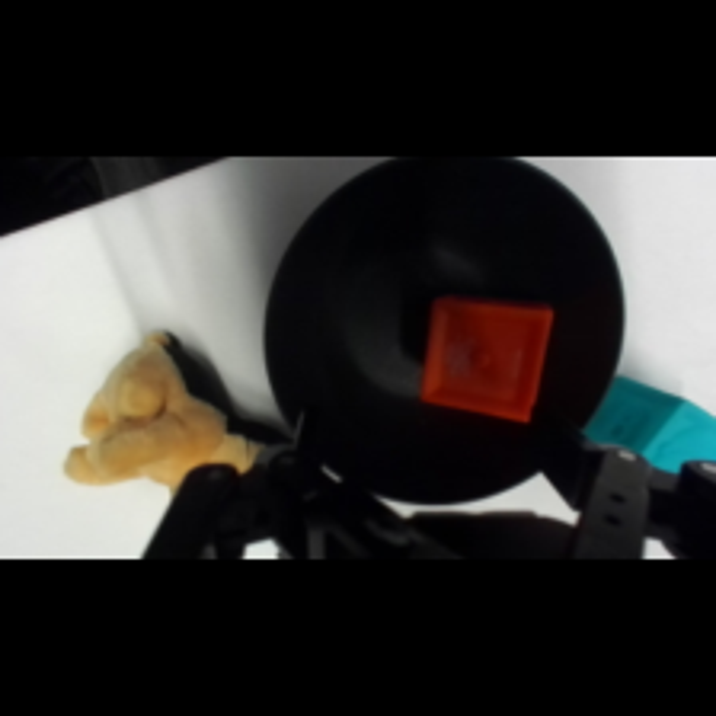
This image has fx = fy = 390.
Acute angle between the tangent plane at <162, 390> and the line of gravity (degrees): 21°
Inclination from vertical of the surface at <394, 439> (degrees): 25°
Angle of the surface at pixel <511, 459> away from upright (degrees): 21°
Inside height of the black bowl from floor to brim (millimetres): 61 mm
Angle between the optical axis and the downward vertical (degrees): 13°
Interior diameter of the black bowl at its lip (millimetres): 166 mm
